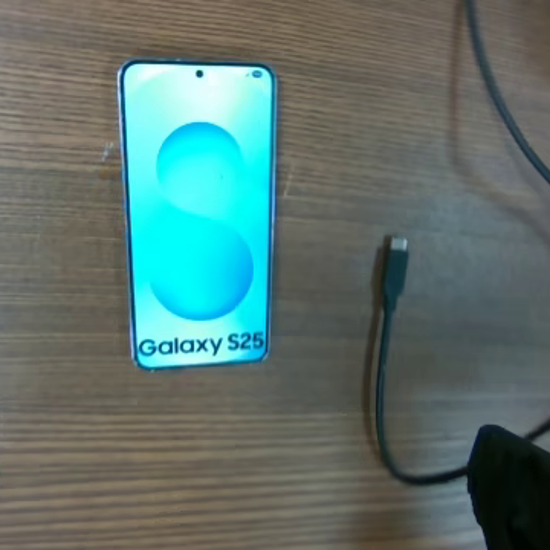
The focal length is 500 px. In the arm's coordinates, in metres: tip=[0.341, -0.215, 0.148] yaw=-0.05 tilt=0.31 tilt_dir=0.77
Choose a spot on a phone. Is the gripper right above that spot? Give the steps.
Phone: at (196, 106)
Where the gripper would land: (166, 275)
Error right in the image ≈ 0.014 m
Error up in the image ≈ 0.079 m
Image right, in the arm's axes = (cos(yaw), sin(yaw)) = (cos(-0.05), sin(-0.05)) = (0.999, -0.050)
Image up, in the arm's axes = (-sin(yaw), cos(yaw)) = (0.050, 0.999)
Move = error right * image right + error up * image up = 0.014 * (0.999, -0.050) + 0.079 * (0.050, 0.999) = (0.018, 0.078) m
Goal = tip + move = (0.341, -0.215) + (0.018, 0.078) = (0.359, -0.137) m
Length of the move = sqrt(0.018^2 + 0.078^2) = 0.080 m
Lined up (within 0.02 m)? 0.080 >= 0.02, so no
